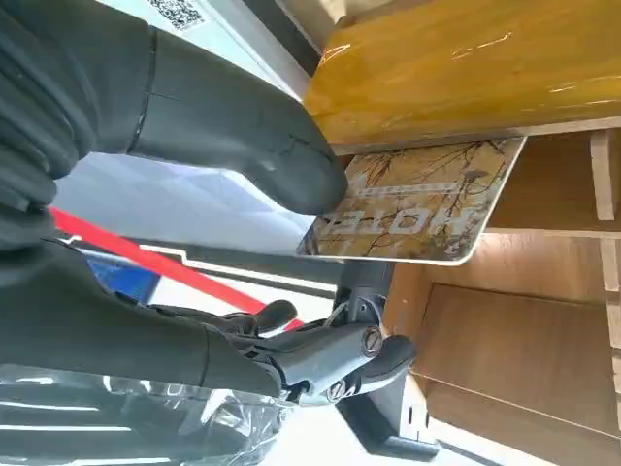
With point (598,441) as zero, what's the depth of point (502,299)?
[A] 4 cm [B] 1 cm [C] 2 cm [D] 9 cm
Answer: [A]
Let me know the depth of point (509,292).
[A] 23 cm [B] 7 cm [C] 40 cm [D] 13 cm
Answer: [A]
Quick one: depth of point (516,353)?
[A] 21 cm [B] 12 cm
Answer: [A]
